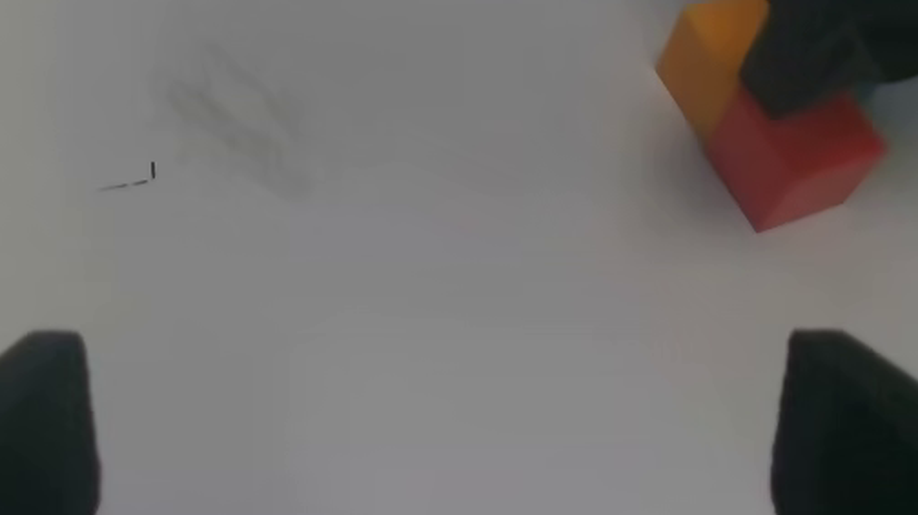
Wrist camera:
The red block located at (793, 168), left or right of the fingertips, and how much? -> right by 121 mm
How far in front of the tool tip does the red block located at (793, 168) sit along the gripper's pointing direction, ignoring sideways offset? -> 220 mm
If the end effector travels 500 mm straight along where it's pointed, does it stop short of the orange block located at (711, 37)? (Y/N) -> N
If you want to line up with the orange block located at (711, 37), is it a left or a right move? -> right
